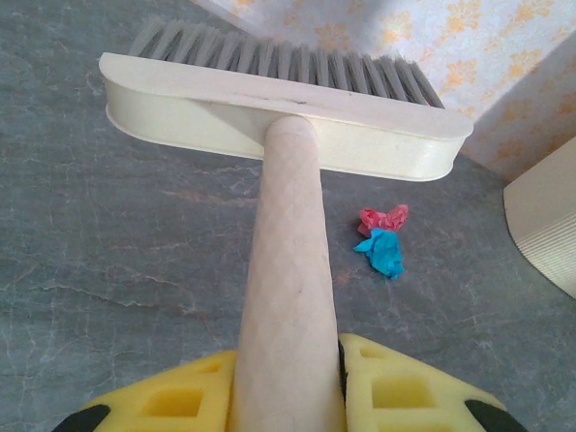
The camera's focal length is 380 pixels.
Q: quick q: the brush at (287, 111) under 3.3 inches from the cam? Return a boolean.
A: false
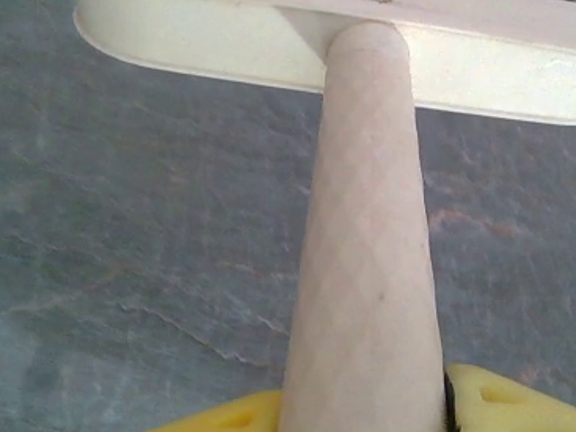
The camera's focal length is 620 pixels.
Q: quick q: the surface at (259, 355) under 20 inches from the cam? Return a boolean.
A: true
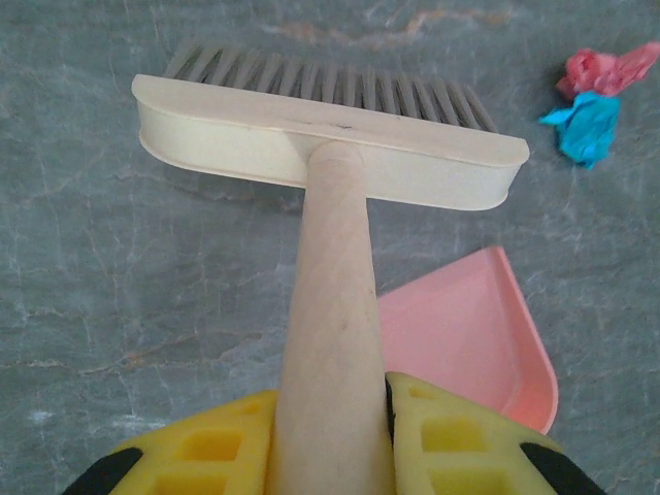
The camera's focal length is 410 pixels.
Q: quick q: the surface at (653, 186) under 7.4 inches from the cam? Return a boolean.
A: false
